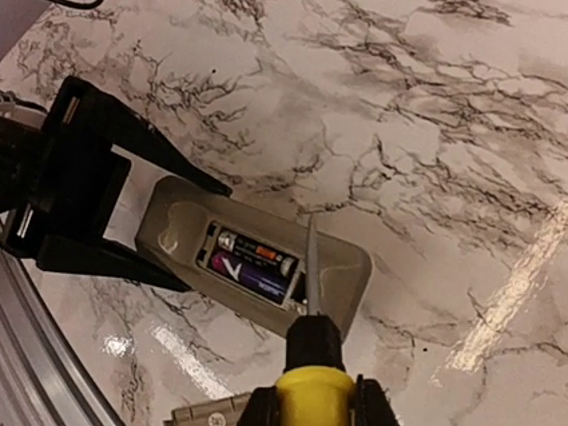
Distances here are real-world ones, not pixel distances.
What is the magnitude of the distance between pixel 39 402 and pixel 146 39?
13.40 inches

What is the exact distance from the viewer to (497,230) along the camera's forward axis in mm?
240

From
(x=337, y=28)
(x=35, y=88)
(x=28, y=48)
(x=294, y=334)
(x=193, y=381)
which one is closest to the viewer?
(x=294, y=334)

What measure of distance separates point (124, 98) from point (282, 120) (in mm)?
165

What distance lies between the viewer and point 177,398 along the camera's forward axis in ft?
0.884

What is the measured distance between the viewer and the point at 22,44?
52.6 cm

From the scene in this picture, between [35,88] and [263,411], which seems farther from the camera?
[35,88]

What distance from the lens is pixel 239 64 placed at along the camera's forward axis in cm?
35.6

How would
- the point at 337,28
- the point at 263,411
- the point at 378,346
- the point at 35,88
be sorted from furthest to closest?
1. the point at 35,88
2. the point at 337,28
3. the point at 378,346
4. the point at 263,411

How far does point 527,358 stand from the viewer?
0.690ft

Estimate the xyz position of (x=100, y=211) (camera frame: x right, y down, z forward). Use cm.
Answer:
(-10.9, 0.1, 26.1)

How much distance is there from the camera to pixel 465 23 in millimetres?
297

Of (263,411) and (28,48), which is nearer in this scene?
(263,411)

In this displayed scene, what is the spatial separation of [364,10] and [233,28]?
4.58 inches

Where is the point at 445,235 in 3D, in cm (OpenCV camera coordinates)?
(9.1, 1.4, 25.1)

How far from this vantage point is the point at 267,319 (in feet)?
0.642

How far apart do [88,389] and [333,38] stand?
31.6 cm

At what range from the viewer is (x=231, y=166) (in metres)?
0.321

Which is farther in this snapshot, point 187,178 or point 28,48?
point 28,48

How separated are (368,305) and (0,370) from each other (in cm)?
30.8

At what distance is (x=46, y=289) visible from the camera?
341mm

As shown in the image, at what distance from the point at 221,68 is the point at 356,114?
0.128 meters

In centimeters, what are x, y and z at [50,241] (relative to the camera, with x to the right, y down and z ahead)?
(-11.7, 1.6, 21.2)
